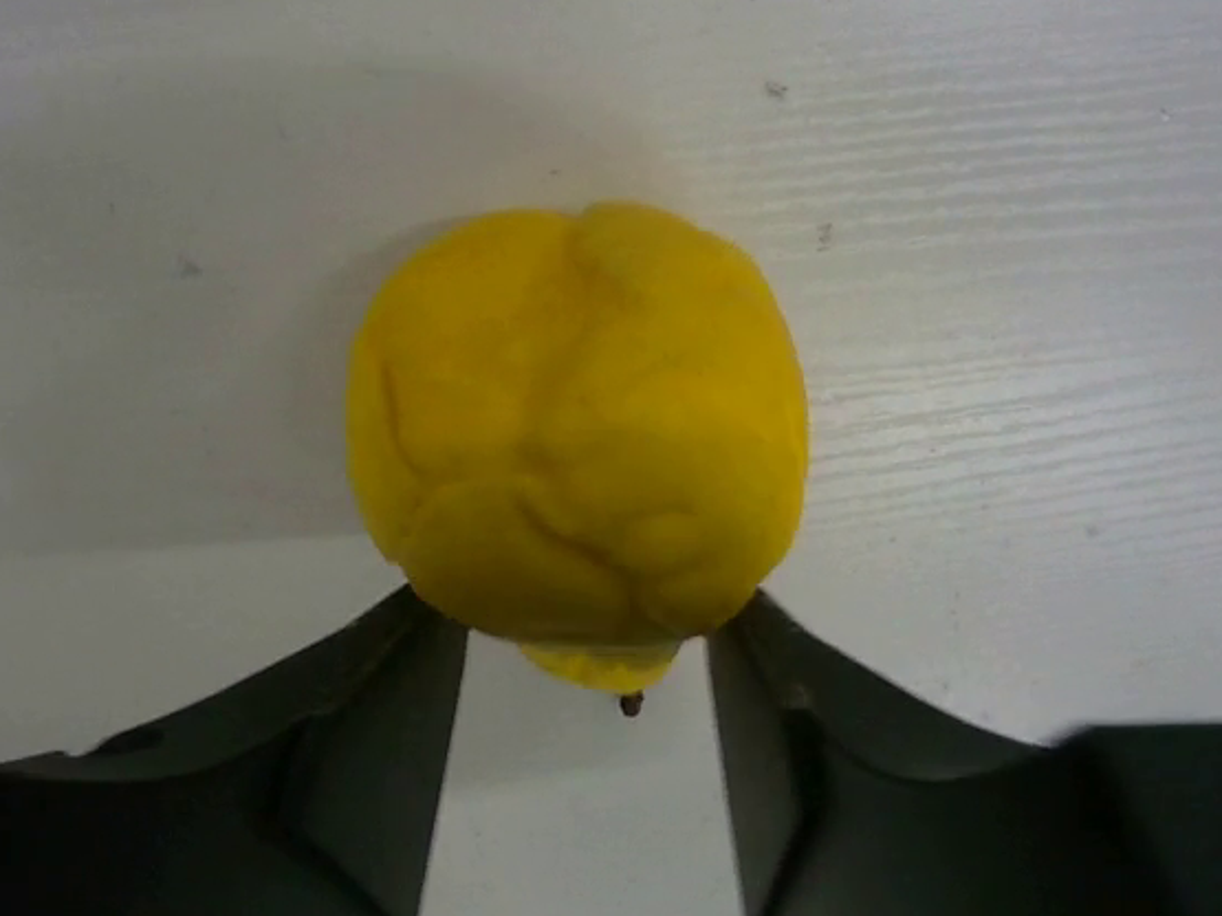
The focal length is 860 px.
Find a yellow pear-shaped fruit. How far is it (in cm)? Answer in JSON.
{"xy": [580, 448], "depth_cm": 10.0}
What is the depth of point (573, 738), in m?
0.194
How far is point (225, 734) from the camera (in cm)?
7.6
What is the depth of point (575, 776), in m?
0.199
